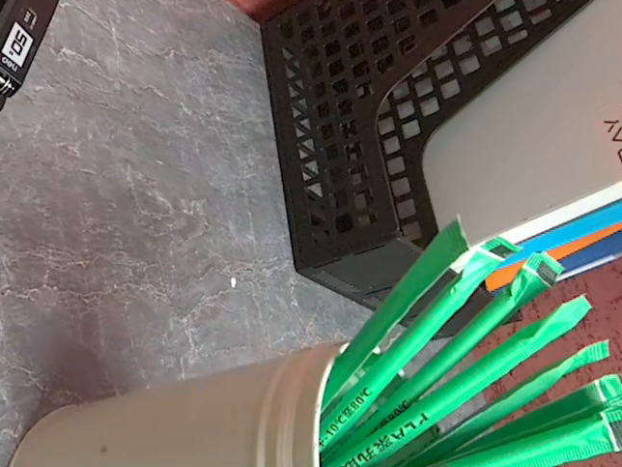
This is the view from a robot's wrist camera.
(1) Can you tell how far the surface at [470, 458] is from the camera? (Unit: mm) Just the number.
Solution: 278
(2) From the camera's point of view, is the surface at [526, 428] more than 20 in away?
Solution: no
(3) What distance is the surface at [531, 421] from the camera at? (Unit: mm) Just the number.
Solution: 284
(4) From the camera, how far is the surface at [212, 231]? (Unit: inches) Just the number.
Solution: 19.1
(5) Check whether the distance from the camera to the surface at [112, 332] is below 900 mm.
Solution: yes
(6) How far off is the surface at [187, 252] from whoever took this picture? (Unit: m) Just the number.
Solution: 0.450
